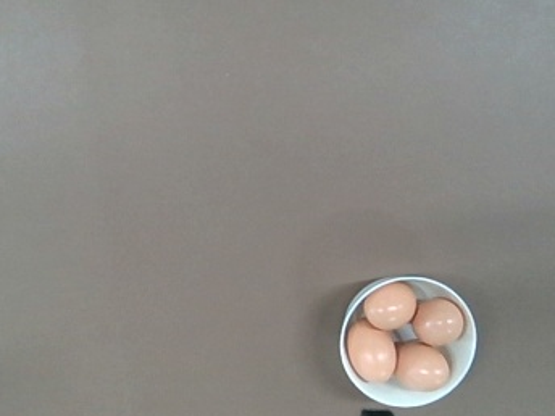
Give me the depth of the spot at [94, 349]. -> 58.2 centimetres
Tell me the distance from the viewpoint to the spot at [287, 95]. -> 55.8 centimetres
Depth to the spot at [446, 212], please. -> 58.5 centimetres
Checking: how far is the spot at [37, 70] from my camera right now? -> 53.7 centimetres
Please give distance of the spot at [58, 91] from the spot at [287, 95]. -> 20.5 centimetres
